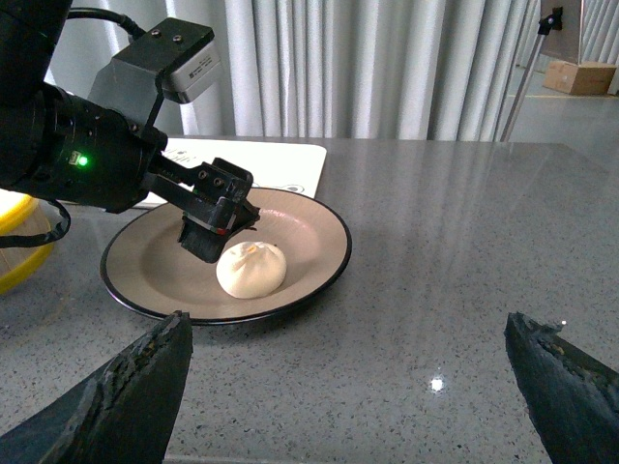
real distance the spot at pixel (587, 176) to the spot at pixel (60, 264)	75.5 centimetres
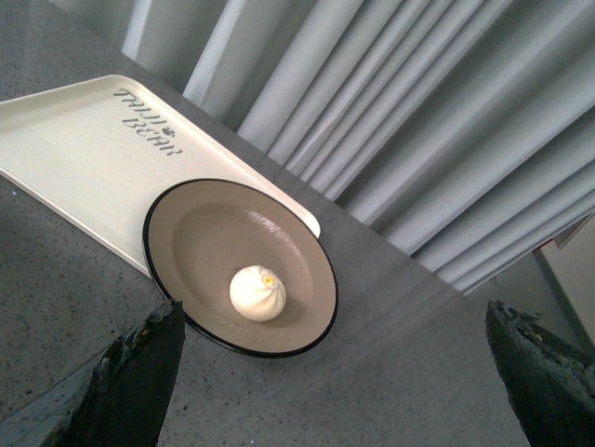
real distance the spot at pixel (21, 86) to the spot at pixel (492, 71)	60.7 centimetres
